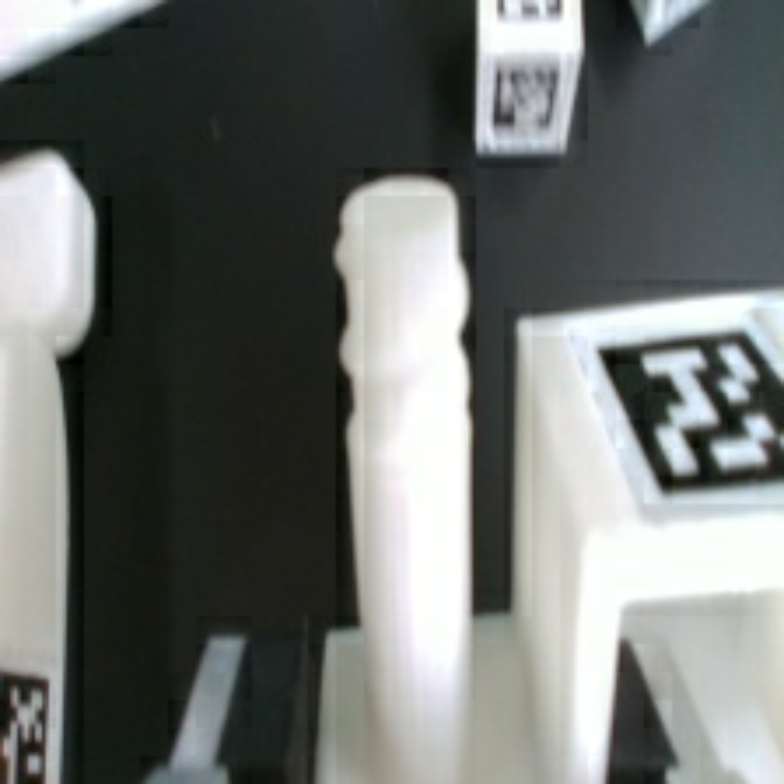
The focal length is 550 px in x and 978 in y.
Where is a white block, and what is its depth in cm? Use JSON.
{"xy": [530, 54], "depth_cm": 16.9}
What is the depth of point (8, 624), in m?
0.156
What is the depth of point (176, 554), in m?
0.180
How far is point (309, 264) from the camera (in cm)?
19.5
